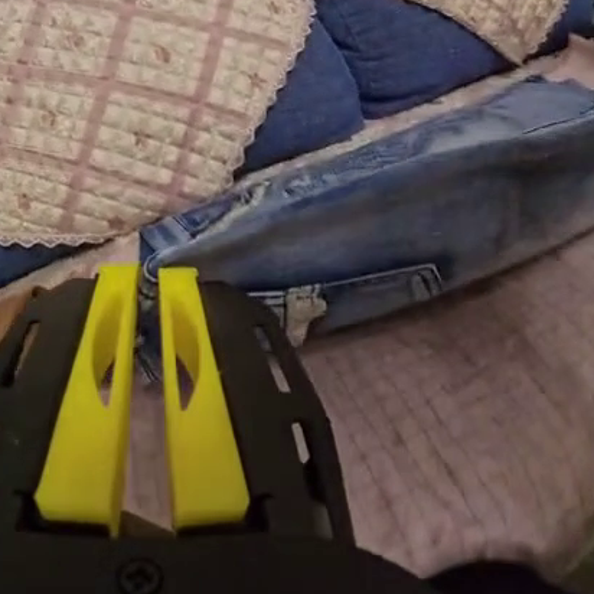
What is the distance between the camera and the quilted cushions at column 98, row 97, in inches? 31.4 inches
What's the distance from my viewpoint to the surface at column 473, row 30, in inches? 40.7 inches
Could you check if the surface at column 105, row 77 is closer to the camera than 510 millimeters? no
